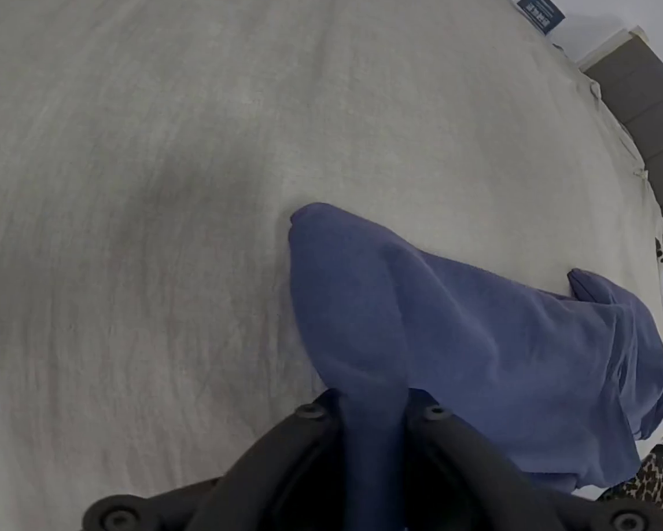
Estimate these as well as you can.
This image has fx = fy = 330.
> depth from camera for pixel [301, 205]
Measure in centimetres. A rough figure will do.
13 centimetres
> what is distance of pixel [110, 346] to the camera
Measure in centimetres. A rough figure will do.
9 centimetres
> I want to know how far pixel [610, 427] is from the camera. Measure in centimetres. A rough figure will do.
15 centimetres
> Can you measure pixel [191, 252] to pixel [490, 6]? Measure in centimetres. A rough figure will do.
73 centimetres
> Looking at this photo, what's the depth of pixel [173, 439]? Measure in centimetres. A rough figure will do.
9 centimetres
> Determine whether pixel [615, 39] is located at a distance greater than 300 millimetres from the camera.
Yes
